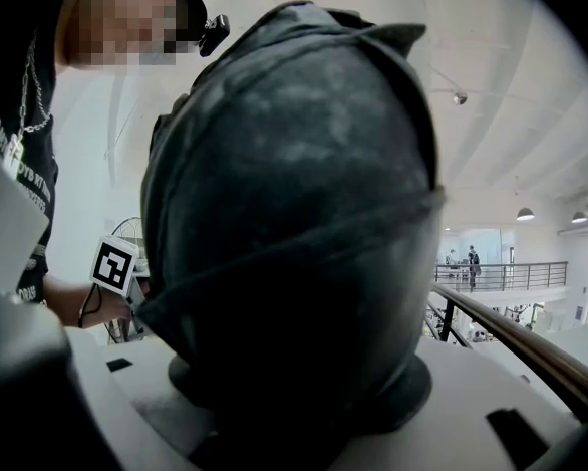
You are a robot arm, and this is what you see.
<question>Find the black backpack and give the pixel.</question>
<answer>column 289, row 203</answer>
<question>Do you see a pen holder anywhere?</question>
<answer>no</answer>
